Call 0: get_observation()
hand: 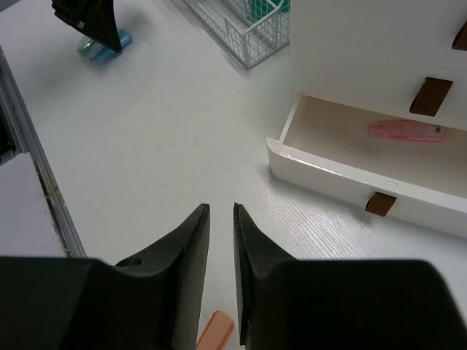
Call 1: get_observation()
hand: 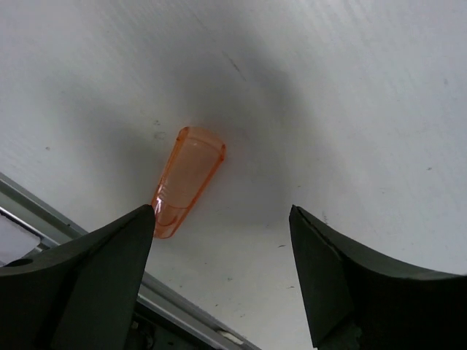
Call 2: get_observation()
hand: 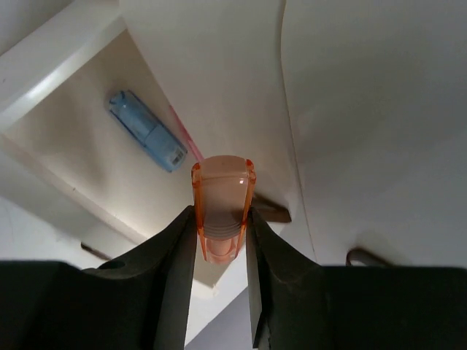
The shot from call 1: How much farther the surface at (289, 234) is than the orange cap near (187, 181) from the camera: 38 millimetres.
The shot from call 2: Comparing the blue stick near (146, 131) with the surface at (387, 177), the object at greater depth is the blue stick near (146, 131).
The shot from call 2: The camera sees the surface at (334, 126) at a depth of 86 millimetres.
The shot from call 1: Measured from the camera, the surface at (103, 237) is 96 millimetres away.
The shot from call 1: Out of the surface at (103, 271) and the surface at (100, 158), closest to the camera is the surface at (103, 271).
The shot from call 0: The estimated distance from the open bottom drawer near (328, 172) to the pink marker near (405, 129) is 136 millimetres.
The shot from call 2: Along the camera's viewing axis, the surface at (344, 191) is 111 millimetres out.
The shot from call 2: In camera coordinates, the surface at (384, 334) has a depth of 29 millimetres.
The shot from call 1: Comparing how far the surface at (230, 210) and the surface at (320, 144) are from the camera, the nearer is the surface at (320, 144).
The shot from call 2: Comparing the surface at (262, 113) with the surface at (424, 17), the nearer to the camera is the surface at (424, 17).
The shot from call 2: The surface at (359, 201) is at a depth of 110 millimetres.
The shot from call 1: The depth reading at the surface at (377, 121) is 147 millimetres.
